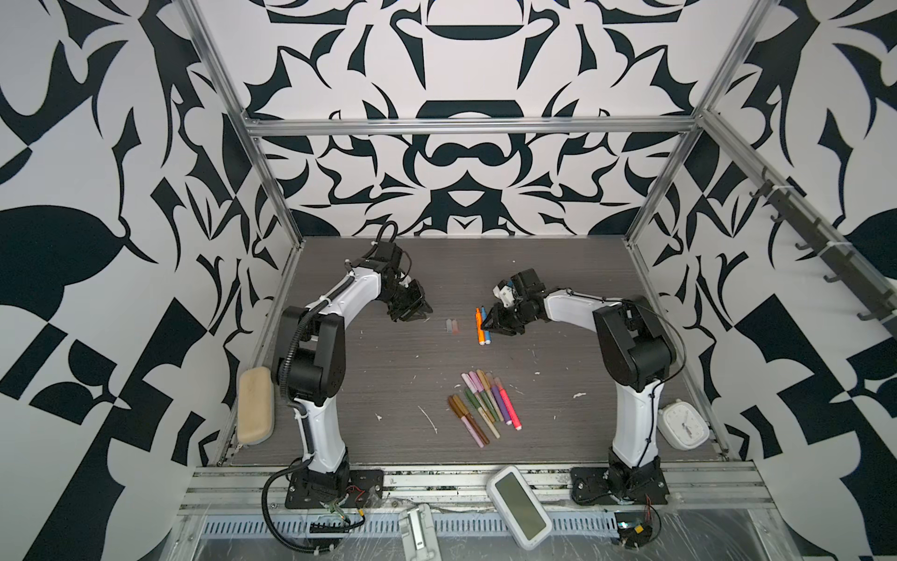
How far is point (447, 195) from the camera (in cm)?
114.8
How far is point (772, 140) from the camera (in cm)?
73.9
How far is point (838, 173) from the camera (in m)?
0.61
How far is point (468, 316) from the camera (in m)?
1.03
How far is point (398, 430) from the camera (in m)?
0.84
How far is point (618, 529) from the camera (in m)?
0.71
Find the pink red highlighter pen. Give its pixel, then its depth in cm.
(507, 403), 86.4 cm
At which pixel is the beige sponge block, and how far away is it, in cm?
(255, 387), 86.0 cm
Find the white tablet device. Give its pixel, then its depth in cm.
(520, 510), 69.0 cm
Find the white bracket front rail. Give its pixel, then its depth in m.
(420, 542), 0.675 m
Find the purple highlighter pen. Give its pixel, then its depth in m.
(495, 387), 0.889 m
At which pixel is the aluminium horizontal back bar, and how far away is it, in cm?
(247, 123), 92.8 cm
